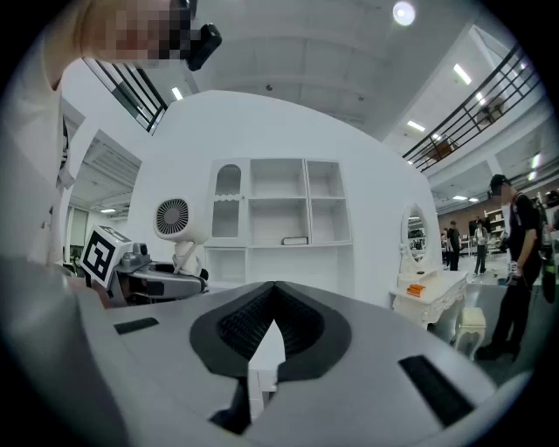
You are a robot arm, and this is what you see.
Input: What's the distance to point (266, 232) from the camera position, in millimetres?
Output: 1079 millimetres
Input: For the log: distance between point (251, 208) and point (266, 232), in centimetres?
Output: 25.0 centimetres
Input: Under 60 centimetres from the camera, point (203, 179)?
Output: No
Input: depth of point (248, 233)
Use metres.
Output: 0.862 metres
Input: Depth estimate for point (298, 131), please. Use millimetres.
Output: 1305 millimetres
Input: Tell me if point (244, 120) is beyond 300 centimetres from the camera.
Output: No
